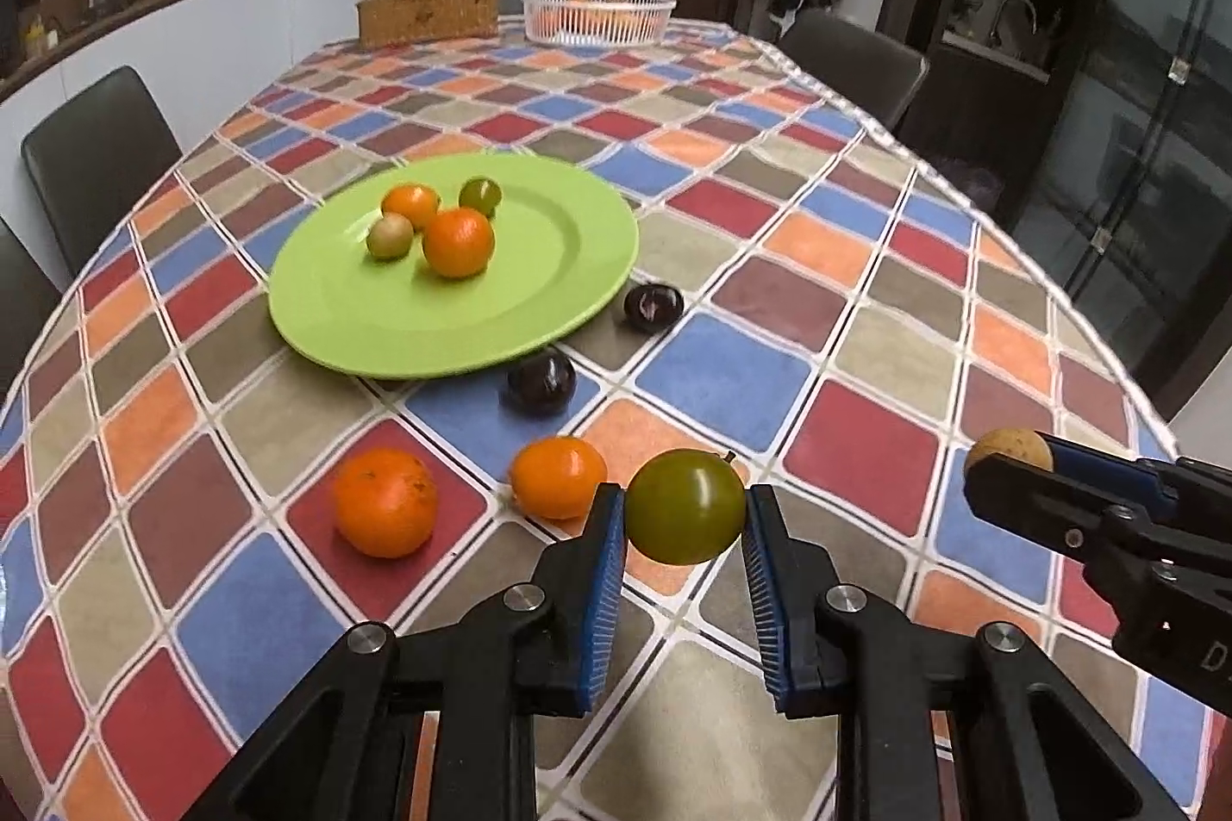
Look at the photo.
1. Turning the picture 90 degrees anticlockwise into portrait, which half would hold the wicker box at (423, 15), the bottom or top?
bottom
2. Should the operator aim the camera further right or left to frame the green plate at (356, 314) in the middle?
left
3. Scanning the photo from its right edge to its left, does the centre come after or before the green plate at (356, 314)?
before
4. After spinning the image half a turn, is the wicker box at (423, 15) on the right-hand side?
yes
